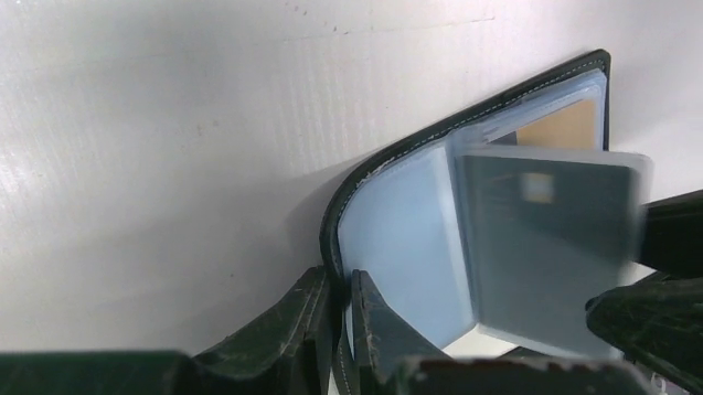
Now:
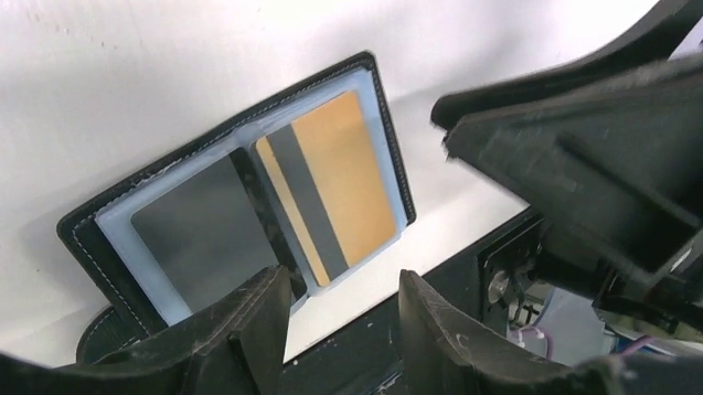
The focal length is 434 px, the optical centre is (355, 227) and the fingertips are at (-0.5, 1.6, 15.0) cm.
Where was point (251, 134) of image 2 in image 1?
[468, 139]
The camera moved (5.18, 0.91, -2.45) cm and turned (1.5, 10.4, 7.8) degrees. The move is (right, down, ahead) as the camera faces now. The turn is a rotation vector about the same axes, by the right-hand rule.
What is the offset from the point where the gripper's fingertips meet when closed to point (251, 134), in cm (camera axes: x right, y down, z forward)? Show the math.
Same point in image 1: (468, 139)
Lens distortion: small
Corrected for the turn = (468, 139) rotated by (-1.5, -10.4, -7.8) degrees = (375, 144)
Disparity in x = 375 - 251 = 124 px
Pixels from centre = 375 - 355 = 20 px
Depth = (focal length × move right - pixels from centre × move ahead) / disparity = (434 × 5.18 - 20 × (-2.45)) / 124 = (2248.12 - (-49)) / 124 = 2297.12 / 124 = 18.5 cm
Right of the camera = (x - centre x) × depth / focal length = (251 - 355) × 18.5 / 434 = -4.4 cm
Down from the camera = (y - centre y) × depth / focal length = (134 - 227) × 18.5 / 434 = -4.0 cm
From the fingertips = (right, down, depth) - fingertips = (-4.4, -4.0, 18.5) - (-0.5, 1.6, 15.0) = (-3.9, -5.6, 3.5) cm
Is that point where the fingertips would close? no
